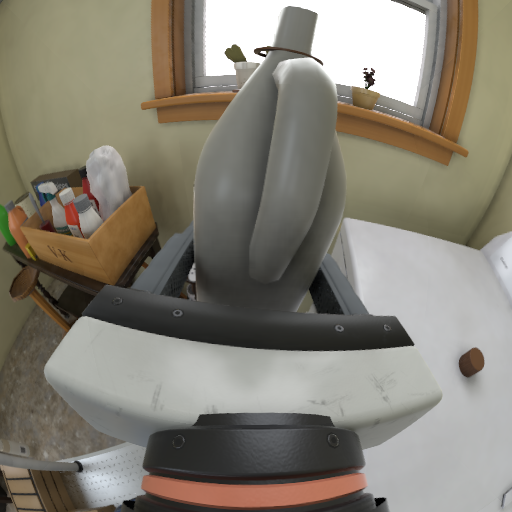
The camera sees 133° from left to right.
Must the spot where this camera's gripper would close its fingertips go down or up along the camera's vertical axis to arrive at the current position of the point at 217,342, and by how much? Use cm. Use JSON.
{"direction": "down", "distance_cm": 4.5}

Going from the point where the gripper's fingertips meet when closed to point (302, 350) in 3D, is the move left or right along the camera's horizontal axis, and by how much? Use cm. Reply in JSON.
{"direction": "right", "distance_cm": 1.9}

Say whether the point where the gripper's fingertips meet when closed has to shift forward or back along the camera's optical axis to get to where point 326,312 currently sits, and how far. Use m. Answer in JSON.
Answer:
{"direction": "back", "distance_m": 0.086}

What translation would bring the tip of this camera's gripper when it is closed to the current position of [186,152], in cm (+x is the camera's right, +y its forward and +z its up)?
(-24.8, 50.2, 35.6)

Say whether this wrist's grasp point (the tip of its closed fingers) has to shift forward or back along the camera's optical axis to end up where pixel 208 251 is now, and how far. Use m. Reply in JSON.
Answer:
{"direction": "back", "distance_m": 0.096}

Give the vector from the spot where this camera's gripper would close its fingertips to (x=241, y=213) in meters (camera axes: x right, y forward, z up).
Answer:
(-0.002, -0.117, -0.001)

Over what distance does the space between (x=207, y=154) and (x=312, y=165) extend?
5.5 cm

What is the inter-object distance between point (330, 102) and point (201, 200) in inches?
2.72

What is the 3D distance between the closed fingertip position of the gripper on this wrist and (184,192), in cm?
72.9

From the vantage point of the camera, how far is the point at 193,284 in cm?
68.5

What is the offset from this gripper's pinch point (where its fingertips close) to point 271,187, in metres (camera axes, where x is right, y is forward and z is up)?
(0.009, -0.139, 0.003)

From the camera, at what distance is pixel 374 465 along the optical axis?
0.147 m

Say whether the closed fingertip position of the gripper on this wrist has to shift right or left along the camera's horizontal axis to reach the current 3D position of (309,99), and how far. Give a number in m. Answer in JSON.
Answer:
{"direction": "right", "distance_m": 0.020}

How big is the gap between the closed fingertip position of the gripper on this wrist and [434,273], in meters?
0.430

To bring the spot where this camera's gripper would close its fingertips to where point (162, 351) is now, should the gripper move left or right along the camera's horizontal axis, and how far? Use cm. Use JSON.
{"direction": "left", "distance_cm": 2.2}

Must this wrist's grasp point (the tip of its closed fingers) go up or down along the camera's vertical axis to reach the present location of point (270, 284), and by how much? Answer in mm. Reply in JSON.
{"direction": "down", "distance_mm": 35}

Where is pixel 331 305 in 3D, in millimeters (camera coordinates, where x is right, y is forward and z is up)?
(43, 118, -28)

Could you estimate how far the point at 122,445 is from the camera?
0.528 meters

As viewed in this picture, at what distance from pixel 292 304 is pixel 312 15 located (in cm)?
17.7

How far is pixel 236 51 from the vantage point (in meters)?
0.427
